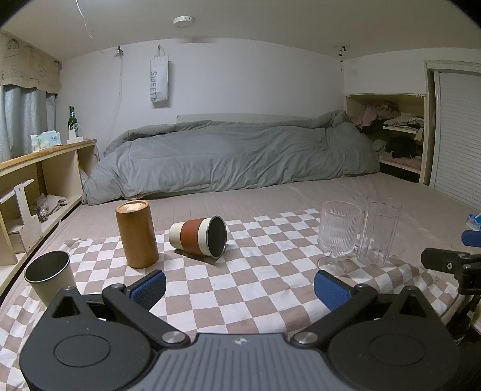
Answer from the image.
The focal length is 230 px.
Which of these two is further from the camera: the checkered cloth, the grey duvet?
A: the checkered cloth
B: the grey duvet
B
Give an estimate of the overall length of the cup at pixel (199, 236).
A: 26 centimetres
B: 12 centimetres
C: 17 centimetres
B
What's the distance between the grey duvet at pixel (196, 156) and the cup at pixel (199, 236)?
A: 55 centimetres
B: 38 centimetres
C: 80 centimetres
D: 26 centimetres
C
